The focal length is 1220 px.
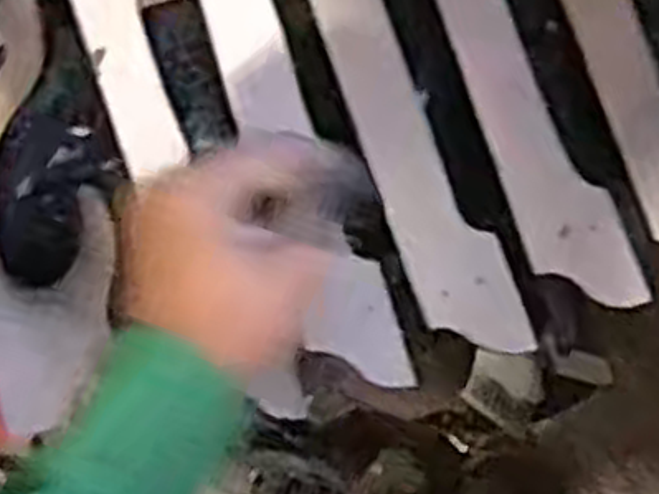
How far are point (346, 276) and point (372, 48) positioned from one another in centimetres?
11.6

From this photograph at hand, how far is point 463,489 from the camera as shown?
1.316 metres

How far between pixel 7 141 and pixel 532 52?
0.269 metres

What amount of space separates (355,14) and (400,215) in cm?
10.8

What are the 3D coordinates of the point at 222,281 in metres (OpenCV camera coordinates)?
(-0.036, 0.011, 0.415)

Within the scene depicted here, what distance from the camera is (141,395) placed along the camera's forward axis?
0.406 m

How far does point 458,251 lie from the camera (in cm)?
59.5

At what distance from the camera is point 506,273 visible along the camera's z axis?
23.34 inches

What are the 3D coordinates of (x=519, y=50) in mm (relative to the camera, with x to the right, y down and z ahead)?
(98, -101, 617)

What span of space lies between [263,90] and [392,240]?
99 millimetres

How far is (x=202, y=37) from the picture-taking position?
624mm

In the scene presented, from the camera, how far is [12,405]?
2.019ft

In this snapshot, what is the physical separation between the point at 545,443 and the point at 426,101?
2.599 feet

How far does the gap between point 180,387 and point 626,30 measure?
1.082 feet

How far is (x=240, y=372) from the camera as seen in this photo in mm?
424

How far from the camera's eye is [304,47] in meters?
0.617

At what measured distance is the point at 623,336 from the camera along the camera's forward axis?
2.992 ft

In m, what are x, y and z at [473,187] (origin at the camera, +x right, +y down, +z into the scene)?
(0.071, -0.030, 0.602)
